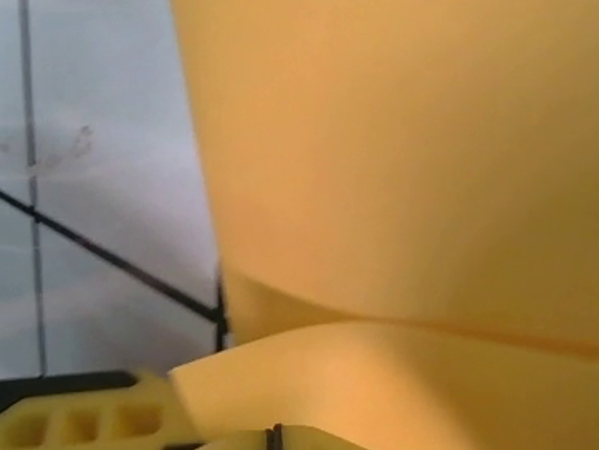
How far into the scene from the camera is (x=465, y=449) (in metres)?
0.104

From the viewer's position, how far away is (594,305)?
0.290 ft

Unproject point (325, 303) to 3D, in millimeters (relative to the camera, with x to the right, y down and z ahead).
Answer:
(5, 15, 124)

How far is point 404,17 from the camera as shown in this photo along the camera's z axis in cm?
10.3

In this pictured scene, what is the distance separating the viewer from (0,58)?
0.703 feet

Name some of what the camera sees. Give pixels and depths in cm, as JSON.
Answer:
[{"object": "sheet", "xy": [460, 68], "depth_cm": 9.8}]

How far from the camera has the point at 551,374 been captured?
0.093 meters

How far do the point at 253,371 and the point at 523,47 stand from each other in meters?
0.071

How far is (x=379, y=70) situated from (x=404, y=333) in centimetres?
4.4

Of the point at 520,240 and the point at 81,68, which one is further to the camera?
the point at 81,68

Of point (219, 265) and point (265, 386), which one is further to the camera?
point (219, 265)

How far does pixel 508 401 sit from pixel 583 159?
37 millimetres

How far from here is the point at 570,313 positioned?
0.299ft

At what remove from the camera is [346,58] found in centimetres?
11.2

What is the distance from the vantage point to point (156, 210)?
6.37 inches

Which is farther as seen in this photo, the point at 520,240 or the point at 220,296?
the point at 220,296

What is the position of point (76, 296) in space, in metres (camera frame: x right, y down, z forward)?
(-0.070, 0.023, 0.203)

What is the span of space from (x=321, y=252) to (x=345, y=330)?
0.015m
